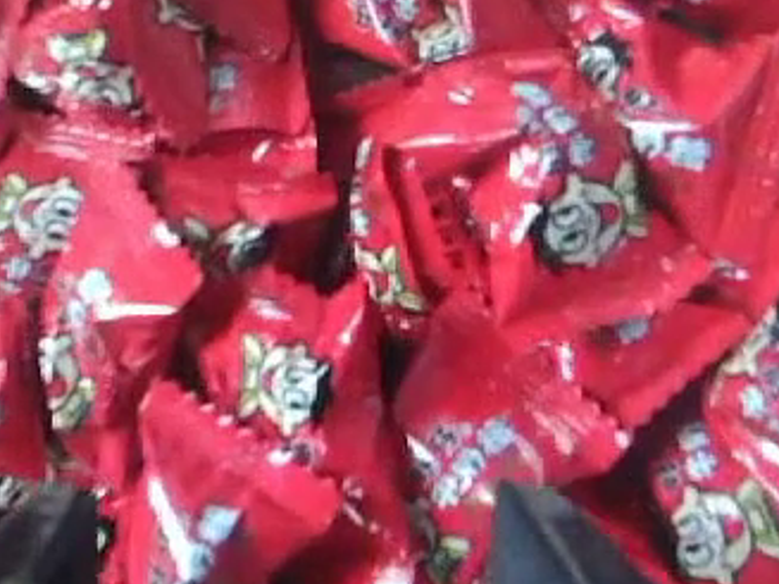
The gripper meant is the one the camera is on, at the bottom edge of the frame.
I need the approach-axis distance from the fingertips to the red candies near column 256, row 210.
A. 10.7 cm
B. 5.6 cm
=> B
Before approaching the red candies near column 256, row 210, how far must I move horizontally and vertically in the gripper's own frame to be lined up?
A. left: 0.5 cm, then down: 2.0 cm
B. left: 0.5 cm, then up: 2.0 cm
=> B
